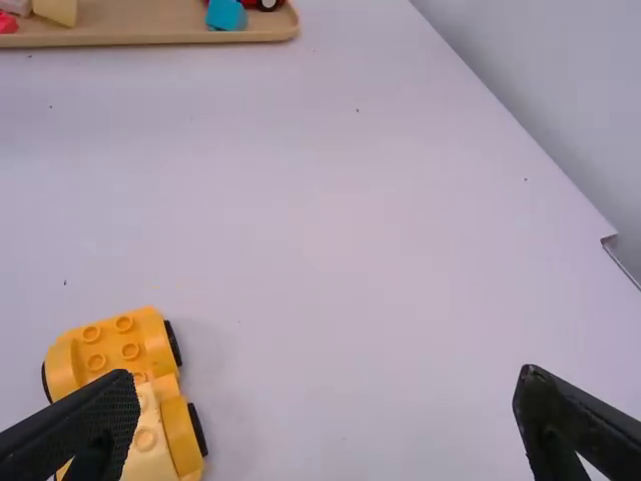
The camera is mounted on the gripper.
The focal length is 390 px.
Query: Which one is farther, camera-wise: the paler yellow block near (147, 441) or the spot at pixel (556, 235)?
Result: spot at pixel (556, 235)
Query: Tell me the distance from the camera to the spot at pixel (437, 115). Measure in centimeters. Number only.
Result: 40.6
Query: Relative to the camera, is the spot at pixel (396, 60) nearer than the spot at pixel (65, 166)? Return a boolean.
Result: False
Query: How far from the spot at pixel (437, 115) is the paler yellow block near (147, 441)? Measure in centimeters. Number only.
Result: 37.7
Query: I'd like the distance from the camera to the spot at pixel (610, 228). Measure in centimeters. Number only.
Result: 35.9
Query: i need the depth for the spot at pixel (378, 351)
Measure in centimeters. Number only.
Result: 24.9
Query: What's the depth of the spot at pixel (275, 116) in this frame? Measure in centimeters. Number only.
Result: 35.9
